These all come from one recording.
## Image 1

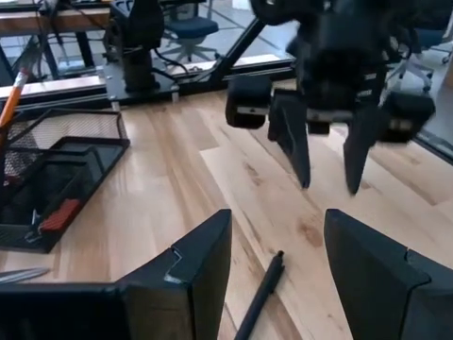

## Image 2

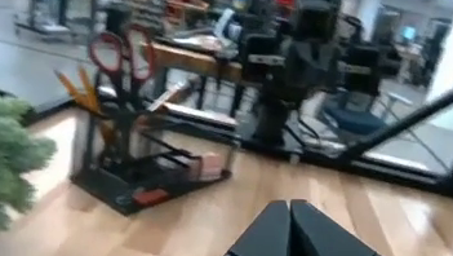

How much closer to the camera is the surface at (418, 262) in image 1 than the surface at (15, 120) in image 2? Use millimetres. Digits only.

303

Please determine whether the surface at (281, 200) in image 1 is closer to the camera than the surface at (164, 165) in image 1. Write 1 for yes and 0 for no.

1

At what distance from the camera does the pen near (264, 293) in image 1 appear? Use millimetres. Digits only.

261

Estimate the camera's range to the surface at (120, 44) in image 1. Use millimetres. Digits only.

528

